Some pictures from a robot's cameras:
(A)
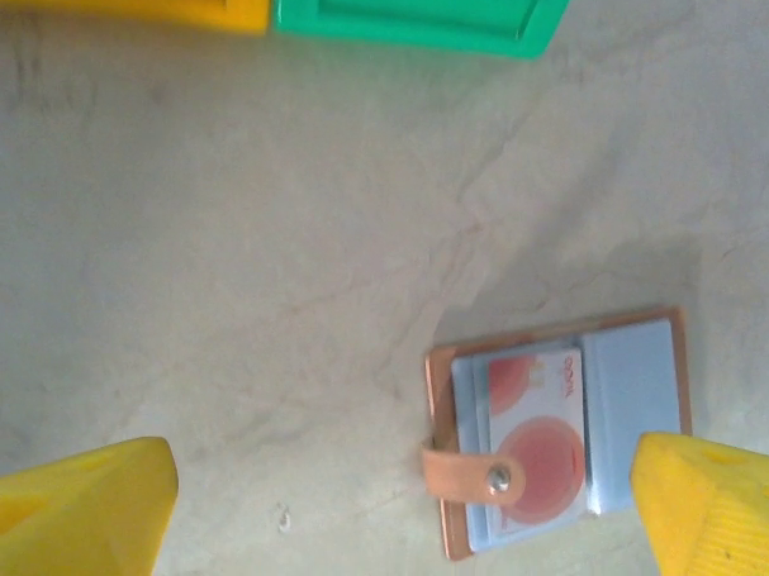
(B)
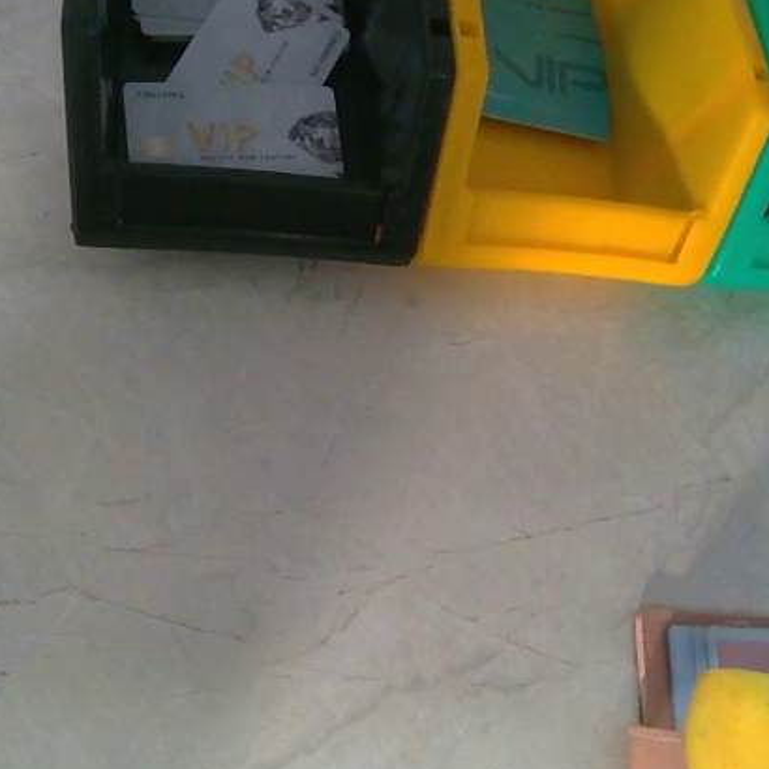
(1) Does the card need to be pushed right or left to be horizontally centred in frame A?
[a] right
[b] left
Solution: [b] left
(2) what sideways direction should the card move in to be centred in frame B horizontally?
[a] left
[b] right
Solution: [b] right
